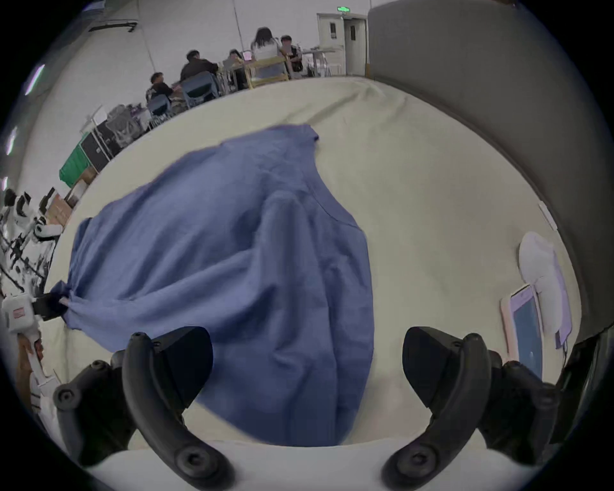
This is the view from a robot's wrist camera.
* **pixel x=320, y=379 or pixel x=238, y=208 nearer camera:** pixel x=320, y=379
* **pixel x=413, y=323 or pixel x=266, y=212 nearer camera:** pixel x=413, y=323
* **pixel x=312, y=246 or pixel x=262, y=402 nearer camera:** pixel x=262, y=402
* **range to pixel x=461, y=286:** 5 inches
